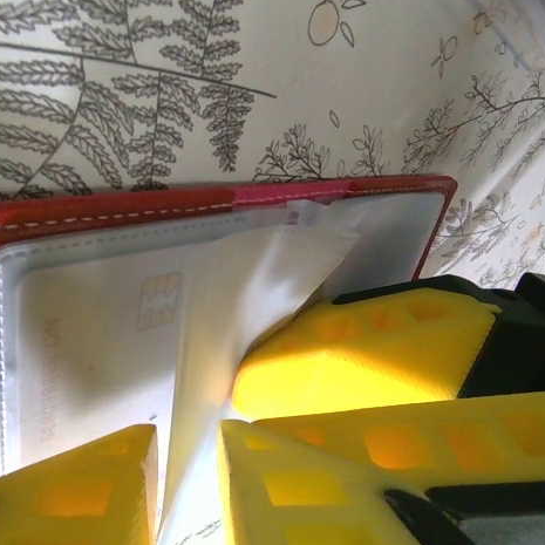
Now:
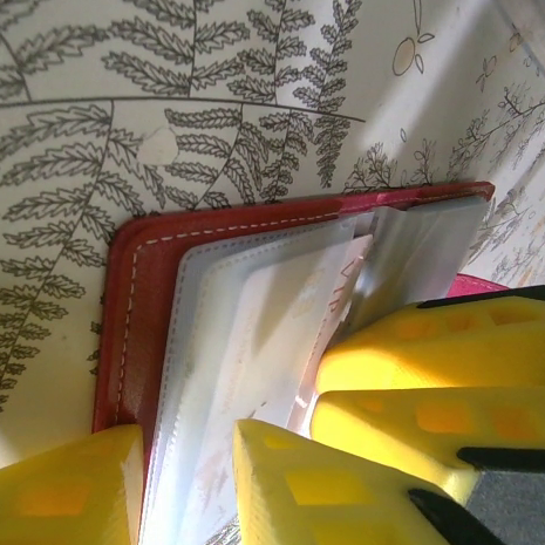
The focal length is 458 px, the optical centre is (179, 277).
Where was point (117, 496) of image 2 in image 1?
on the gripper
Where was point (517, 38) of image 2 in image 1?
[483, 18]
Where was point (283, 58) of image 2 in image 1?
[137, 5]
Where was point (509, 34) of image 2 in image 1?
[472, 12]
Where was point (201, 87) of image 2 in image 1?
[10, 30]
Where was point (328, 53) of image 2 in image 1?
[208, 6]
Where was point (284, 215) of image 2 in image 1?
[160, 198]
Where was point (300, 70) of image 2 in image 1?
[167, 24]
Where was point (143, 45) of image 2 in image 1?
out of view
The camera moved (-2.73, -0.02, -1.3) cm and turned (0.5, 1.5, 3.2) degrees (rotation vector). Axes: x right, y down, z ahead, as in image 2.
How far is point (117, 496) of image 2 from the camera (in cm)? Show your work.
Match in image 1: it moves with the camera, so can't triangulate
Estimated depth ≈ 6.8 cm
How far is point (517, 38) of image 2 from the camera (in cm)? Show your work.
Match in image 1: (483, 18)
Lens distortion: small
Corrected for the turn = (483, 18) rotated by (-0.5, -1.5, -3.2) degrees = (450, 12)
Shift in x = 450 - 517 = -67 px
Pixels from centre = 450 - 179 = 271 px
Depth = (focal length · move right - pixels from centre · move ahead) / shift = (458 · (-2.73) - 271 · (-1.3)) / (-67) = (-1250.34 - (-352.3)) / (-67) = -898.04 / (-67) = 13.4 cm
